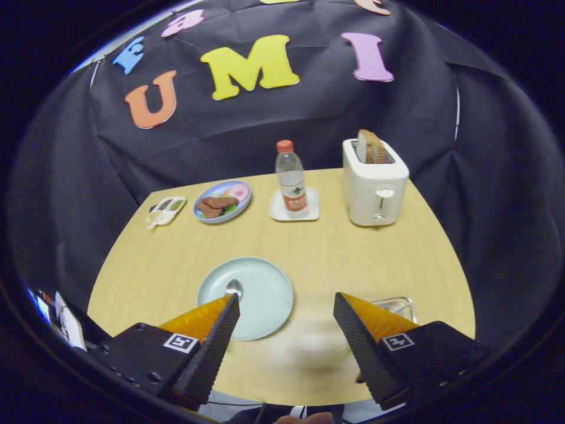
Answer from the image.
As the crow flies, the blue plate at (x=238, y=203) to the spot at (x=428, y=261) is 0.563 metres.
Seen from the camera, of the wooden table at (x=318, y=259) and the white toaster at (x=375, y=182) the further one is the wooden table.
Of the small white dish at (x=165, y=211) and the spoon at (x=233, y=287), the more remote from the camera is the small white dish.
